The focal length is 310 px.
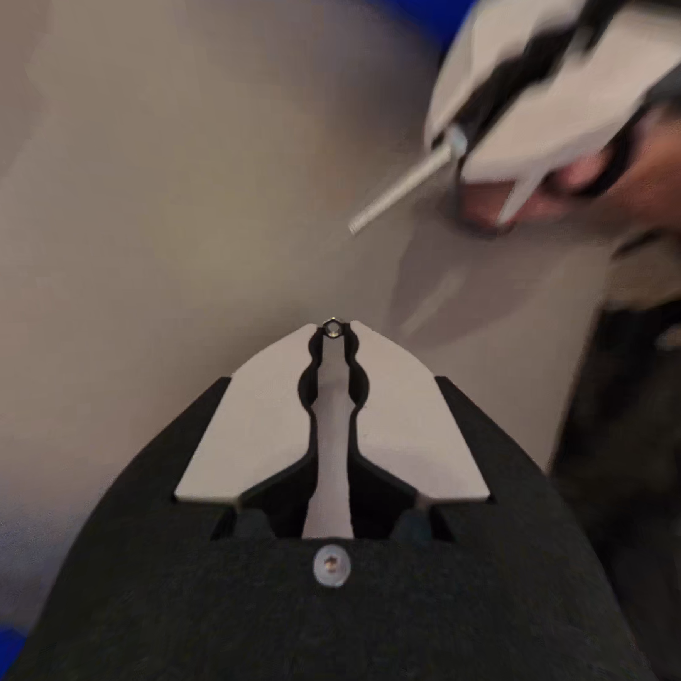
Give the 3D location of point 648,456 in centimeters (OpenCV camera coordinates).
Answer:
(26.0, 9.9, 26.3)

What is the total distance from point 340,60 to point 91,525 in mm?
305

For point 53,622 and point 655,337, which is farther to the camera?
point 655,337

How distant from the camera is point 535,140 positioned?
0.101 m

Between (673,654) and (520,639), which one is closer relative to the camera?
(520,639)

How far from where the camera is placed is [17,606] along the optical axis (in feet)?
0.540

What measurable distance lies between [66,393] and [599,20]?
1.040ft

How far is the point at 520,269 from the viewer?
253mm

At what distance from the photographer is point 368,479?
0.068m

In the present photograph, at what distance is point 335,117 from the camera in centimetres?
23.3

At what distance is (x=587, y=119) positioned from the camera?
0.101 m

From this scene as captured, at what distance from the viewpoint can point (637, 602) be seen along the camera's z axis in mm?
208

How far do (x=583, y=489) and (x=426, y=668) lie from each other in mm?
339

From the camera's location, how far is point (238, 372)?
3.77 inches

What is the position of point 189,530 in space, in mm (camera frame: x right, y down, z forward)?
(-28, 35, 55)

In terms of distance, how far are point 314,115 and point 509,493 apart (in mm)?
261

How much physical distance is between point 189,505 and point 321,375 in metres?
0.155

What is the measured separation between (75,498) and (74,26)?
11.63 inches

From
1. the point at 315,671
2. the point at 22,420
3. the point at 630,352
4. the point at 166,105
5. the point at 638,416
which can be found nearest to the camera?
the point at 315,671

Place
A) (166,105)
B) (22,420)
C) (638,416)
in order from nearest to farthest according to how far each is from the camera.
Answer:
(22,420) < (166,105) < (638,416)

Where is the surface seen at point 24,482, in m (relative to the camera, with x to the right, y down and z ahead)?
(-0.181, 0.082, 0.173)

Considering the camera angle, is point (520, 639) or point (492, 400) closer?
point (520, 639)

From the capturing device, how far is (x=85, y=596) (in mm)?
47
